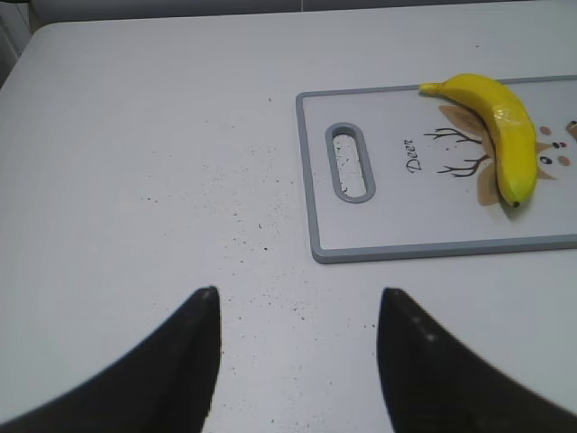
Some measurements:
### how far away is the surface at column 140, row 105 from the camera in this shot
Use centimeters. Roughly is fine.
52 centimeters

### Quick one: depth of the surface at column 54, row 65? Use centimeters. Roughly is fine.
57 centimeters

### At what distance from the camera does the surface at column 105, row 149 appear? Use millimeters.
473 millimeters

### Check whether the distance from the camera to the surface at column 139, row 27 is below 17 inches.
no

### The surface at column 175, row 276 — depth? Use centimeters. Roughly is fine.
38 centimeters

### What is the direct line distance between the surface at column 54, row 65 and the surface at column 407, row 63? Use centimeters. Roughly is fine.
45 centimeters

